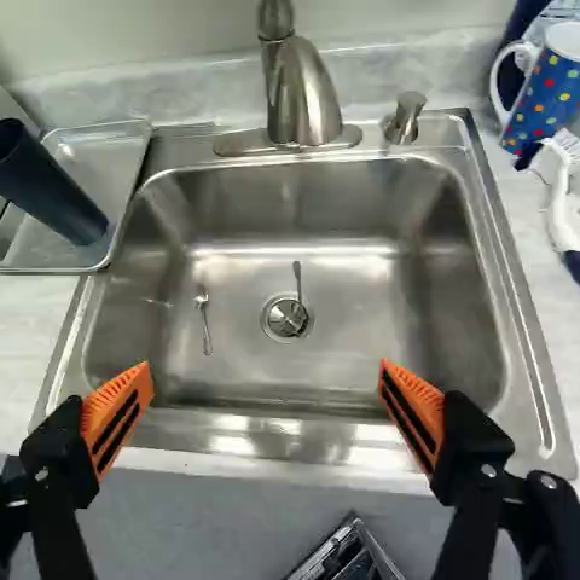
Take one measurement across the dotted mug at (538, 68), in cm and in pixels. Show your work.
Real size: about 11.5 cm
Edges: (513, 43), (578, 108)
Size in pixels = sqrt((578 - 513)^2 + (108 - 43)^2) = 92 px
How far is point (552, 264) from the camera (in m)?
0.36
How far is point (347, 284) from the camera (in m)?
0.61
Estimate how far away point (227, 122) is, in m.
0.55
